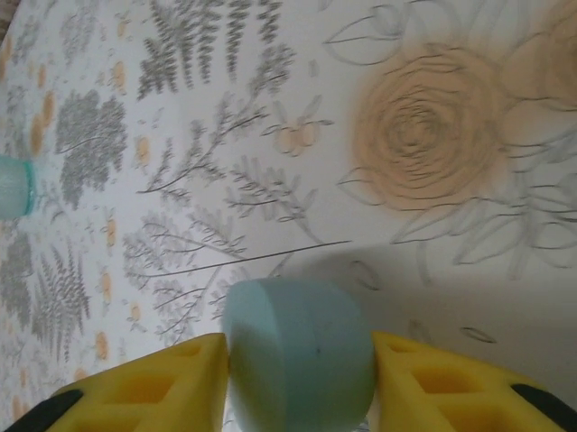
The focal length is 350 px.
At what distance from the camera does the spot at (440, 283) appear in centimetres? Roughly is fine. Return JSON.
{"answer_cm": 9}
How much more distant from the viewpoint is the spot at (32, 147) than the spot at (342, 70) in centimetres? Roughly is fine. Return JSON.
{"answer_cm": 23}
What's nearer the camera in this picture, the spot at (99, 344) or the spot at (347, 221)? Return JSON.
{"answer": "spot at (347, 221)"}
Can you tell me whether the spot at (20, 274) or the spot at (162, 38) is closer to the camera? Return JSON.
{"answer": "spot at (162, 38)"}
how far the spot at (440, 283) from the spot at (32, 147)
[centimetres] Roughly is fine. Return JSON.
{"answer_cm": 39}
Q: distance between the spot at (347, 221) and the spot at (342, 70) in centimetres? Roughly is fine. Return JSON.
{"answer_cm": 5}
